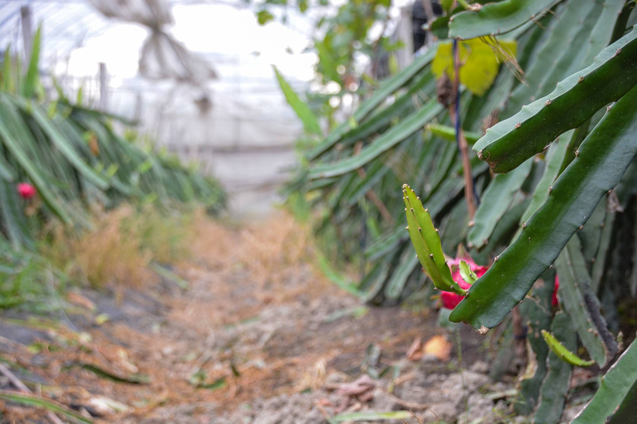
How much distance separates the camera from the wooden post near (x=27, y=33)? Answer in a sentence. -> It's roughly 3134 mm from the lens.
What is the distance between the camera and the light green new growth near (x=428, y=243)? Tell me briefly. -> Around 723 mm.
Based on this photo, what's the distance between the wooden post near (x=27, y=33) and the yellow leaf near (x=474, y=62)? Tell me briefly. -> 2691 mm or so.
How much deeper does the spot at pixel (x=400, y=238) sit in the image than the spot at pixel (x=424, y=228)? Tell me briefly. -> By about 532 mm.
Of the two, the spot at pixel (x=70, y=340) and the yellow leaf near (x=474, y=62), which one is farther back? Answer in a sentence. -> The more distant is the spot at pixel (x=70, y=340).
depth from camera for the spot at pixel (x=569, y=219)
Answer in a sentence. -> It's roughly 706 mm from the lens.
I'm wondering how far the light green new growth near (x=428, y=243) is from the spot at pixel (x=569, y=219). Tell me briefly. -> Around 149 mm, point to point.
